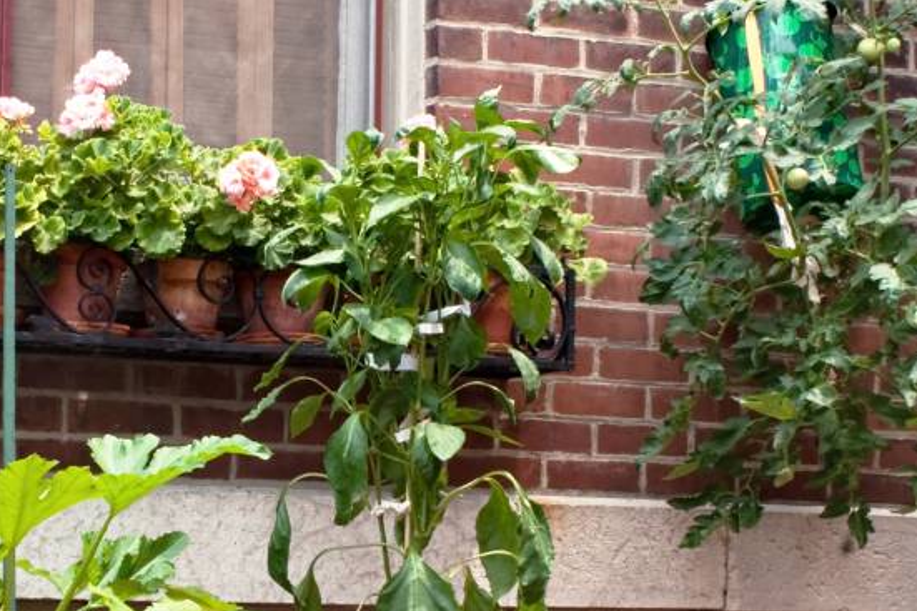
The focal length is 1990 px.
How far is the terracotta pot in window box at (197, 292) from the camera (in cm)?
396.9
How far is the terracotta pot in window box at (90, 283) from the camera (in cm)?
390.6
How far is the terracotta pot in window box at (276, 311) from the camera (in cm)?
402.3
